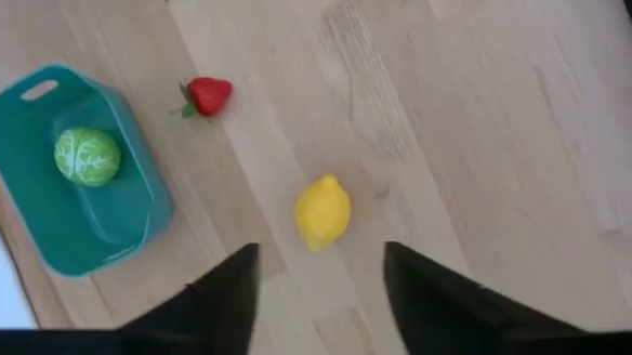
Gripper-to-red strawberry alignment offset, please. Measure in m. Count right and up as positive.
(-0.073, +0.035)
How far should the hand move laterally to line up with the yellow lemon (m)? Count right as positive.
+0.016
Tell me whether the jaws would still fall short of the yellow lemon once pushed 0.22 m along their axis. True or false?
false
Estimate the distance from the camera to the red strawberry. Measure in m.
0.274
